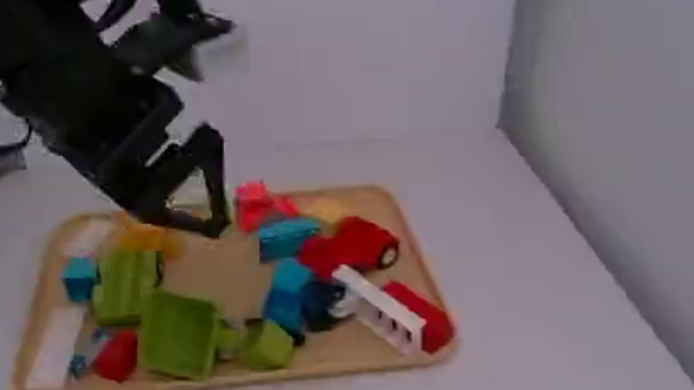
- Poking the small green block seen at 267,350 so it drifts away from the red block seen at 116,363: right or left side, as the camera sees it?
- left
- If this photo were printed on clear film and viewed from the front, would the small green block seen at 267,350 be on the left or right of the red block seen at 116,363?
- right
